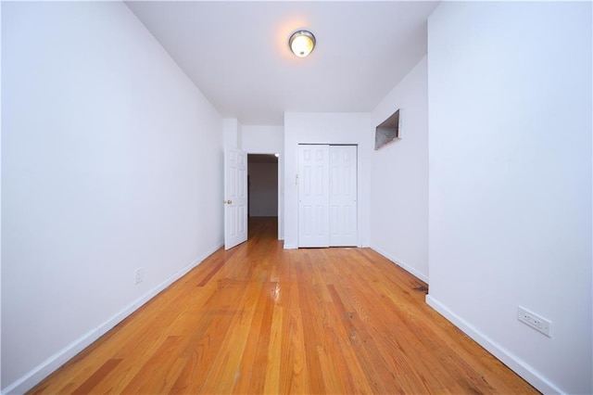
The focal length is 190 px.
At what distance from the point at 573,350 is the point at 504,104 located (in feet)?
4.05

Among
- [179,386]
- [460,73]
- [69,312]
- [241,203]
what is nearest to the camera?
[179,386]

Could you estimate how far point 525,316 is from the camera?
3.26ft

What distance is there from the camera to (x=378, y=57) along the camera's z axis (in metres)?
2.09

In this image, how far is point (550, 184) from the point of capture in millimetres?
898

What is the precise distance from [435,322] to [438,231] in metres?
0.69

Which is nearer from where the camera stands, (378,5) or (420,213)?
(378,5)

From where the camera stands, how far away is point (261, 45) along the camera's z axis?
192cm

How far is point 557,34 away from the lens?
890 millimetres

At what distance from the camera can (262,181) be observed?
8.73m

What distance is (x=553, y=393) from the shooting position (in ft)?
2.84

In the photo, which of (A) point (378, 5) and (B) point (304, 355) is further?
(A) point (378, 5)

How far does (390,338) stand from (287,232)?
2.39 metres

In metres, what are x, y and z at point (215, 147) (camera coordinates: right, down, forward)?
(-1.47, -0.90, 3.40)

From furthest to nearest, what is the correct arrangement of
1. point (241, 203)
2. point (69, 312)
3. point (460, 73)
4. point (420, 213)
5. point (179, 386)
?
point (241, 203) → point (420, 213) → point (460, 73) → point (69, 312) → point (179, 386)

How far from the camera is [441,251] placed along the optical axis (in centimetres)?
153

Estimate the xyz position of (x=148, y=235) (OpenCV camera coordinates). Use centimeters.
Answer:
(-138, 36, 175)

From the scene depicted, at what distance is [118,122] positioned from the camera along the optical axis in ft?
4.76

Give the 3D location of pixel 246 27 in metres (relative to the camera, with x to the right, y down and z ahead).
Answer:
(-0.46, -1.55, 1.71)

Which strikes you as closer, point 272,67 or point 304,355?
point 304,355

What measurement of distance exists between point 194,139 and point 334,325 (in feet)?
9.09

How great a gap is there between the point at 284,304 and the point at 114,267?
1.35 meters

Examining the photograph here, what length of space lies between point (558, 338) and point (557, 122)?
1004 mm
